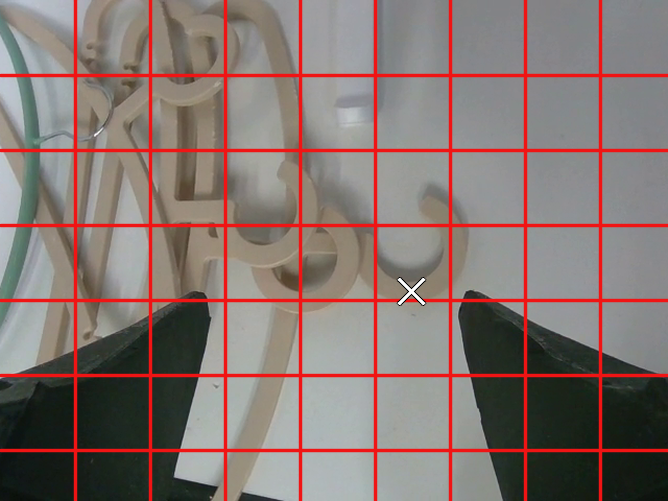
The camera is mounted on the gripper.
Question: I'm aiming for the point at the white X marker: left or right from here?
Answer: right

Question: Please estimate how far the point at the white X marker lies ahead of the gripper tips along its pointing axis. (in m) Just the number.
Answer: 0.093

